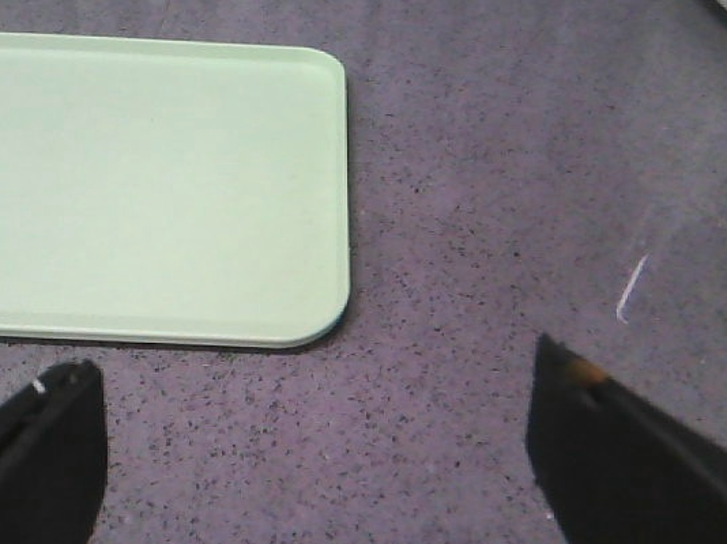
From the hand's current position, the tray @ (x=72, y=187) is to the left.
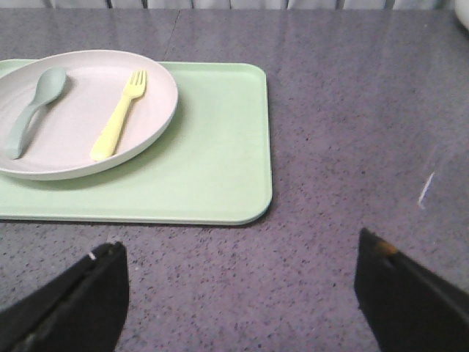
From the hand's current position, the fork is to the left.
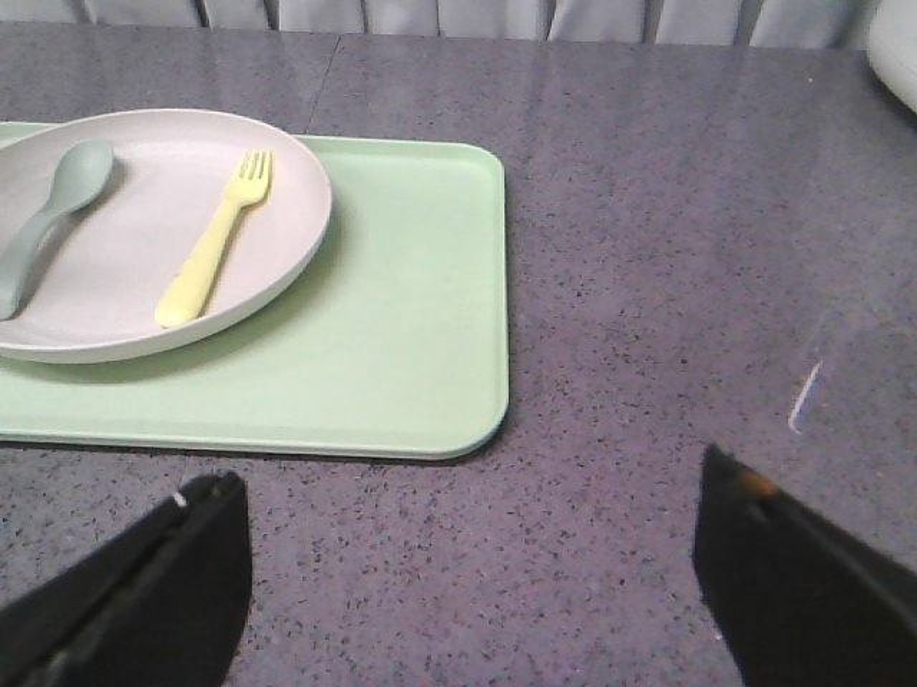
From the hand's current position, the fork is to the left.
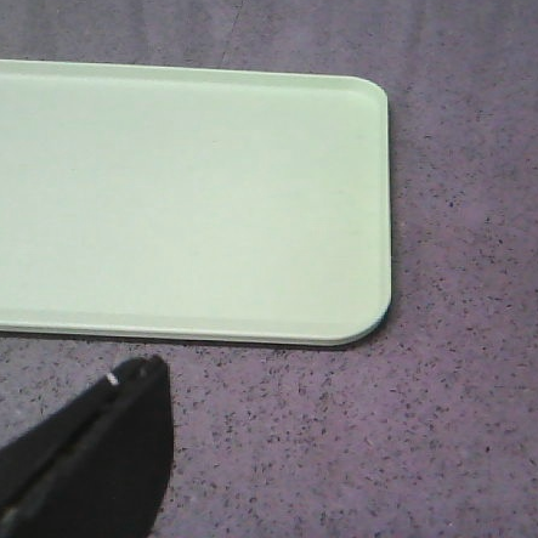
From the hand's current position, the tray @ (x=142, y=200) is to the left.
